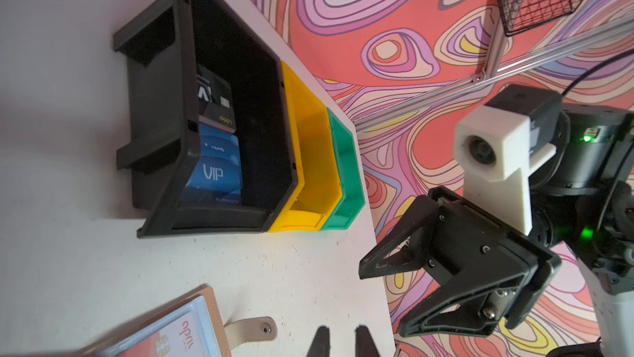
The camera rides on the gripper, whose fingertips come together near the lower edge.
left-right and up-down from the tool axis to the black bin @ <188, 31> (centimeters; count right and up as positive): -10.2, 11.3
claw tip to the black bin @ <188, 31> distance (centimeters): 20.3
